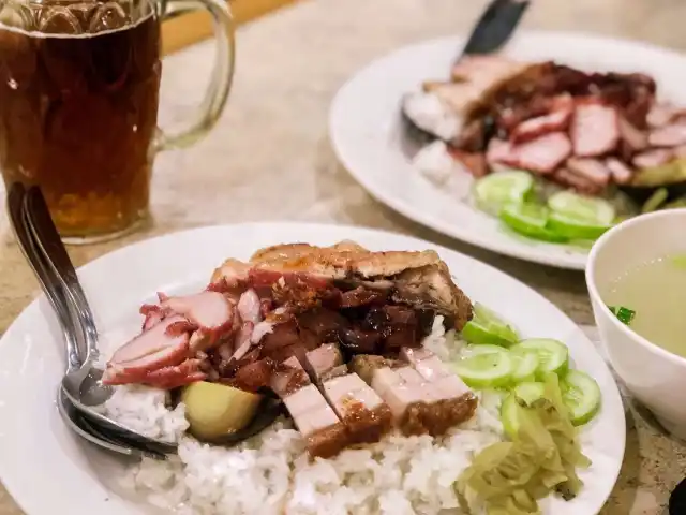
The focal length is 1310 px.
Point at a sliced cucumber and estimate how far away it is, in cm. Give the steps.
Position in the image: (582, 207)
Edge pixels: (548, 199), (613, 215)
Size in the image = sqrt((613 - 548)^2 + (215 - 199)^2) = 67 px
True size: about 3.8 cm
Distance = focal length * true size / size in the image = 1310 * 3.8 / 67 = 74.3 cm
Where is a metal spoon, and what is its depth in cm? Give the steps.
Position in the image: (68, 312)
Edge pixels: (16, 184), (130, 445)
Size in the image = sqrt((130 - 16)^2 + (445 - 184)^2) = 285 px
True size: about 13.0 cm
Distance = focal length * true size / size in the image = 1310 * 13.0 / 285 = 59.8 cm
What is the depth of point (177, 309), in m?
0.580
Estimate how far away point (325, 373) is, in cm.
56.6
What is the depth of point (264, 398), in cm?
55.3
